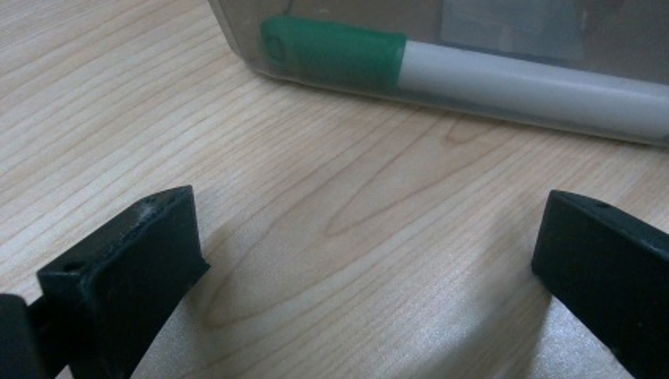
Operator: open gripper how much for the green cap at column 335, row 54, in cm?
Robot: 2.0cm
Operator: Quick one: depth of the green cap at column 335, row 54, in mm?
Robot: 102mm
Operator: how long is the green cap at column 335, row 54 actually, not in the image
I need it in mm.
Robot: 42mm
